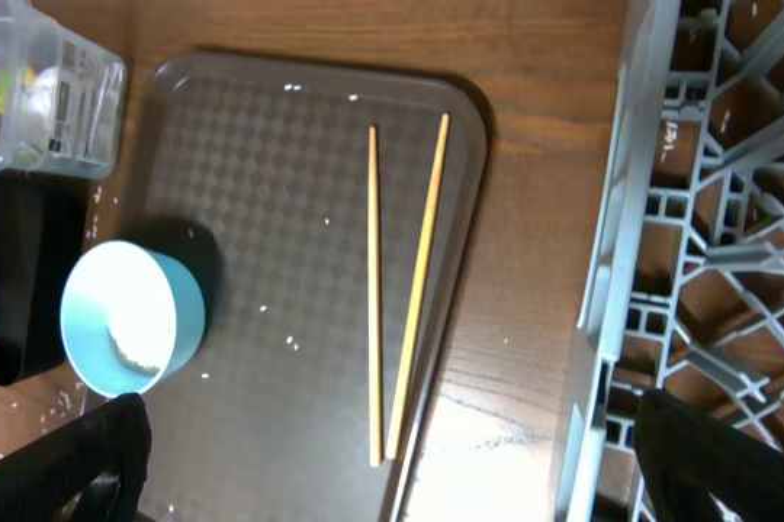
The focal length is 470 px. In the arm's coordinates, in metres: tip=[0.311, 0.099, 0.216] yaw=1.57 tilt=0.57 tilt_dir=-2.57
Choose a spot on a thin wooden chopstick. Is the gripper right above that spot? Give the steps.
Thin wooden chopstick: pixel (420, 277)
Going straight down, the gripper lands at: (511, 327)
Gap right in the image: about -0.061 m
Gap up in the image: about 0.033 m
Image right, in the arm's axes = (cos(yaw), sin(yaw)) = (cos(1.57), sin(1.57)) = (0.001, 1.000)
Image up, in the arm's axes = (-sin(yaw), cos(yaw)) = (-1.000, 0.001)
Move = gap right * image right + gap up * image up = -0.061 * (0.001, 1.000) + 0.033 * (-1.000, 0.001) = (-0.033, -0.061) m
Goal = tip + move = (0.311, 0.099) + (-0.033, -0.061) = (0.278, 0.038) m
Distance to move = sqrt((-0.033)^2 + (-0.061)^2) = 0.069 m
Lined up (within 0.02 m)? 0.069 >= 0.02, so no
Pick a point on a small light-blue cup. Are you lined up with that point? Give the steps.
Small light-blue cup: pixel (124, 274)
Going straight down, the gripper lands at: (511, 327)
Gap right in the image: about -0.306 m
Gap up in the image: about 0.034 m
Image right, in the arm's axes = (cos(yaw), sin(yaw)) = (cos(1.57), sin(1.57)) = (0.001, 1.000)
Image up, in the arm's axes = (-sin(yaw), cos(yaw)) = (-1.000, 0.001)
Move = gap right * image right + gap up * image up = -0.306 * (0.001, 1.000) + 0.034 * (-1.000, 0.001) = (-0.034, -0.306) m
Goal = tip + move = (0.311, 0.099) + (-0.034, -0.306) = (0.277, -0.207) m
Distance to move = sqrt((-0.034)^2 + (-0.306)^2) = 0.308 m
Lined up (within 0.02 m)? 0.308 >= 0.02, so no
